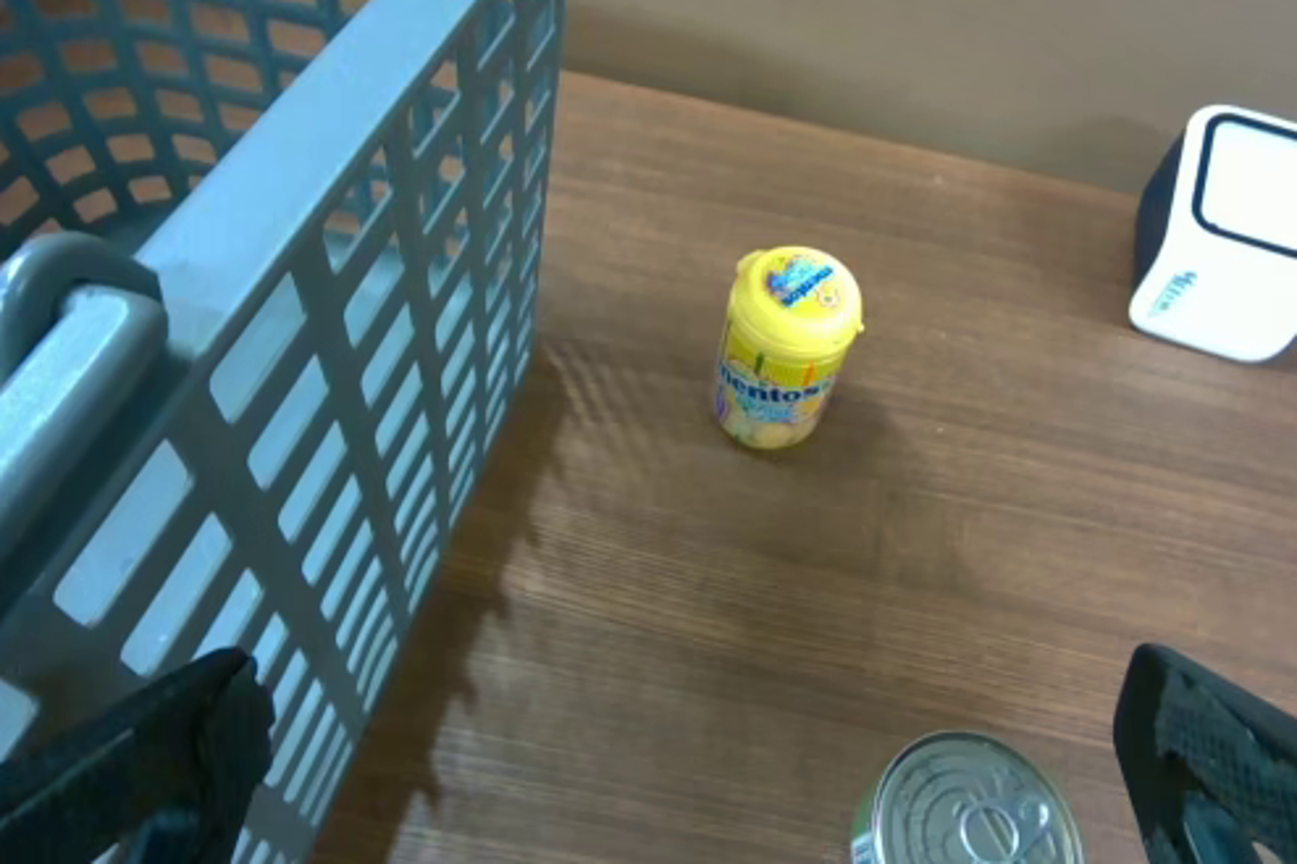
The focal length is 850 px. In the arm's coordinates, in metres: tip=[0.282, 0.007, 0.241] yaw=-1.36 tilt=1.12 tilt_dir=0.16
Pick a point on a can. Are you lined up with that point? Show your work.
Can: pixel (964, 807)
Spot straight below the gripper: below the picture
Gap right in the picture ~ 0.121 m
Gap up in the picture ~ 0.036 m
Picture right, in the arm's axes = (cos(yaw), sin(yaw)) = (cos(-1.36), sin(-1.36)) = (0.209, -0.978)
Picture up, in the arm's axes = (-sin(yaw), cos(yaw)) = (0.978, 0.209)
Move = gap right * picture right + gap up * picture up = 0.121 * (0.209, -0.978) + 0.036 * (0.978, 0.209) = (0.060, -0.111) m
New position = tip + move = (0.282, 0.007) + (0.060, -0.111) = (0.342, -0.104) m
Distance to move = sqrt(0.060**2 + (-0.111)**2) = 0.126 m
Lined up (within 0.02 m)? 0.126 >= 0.02, so no
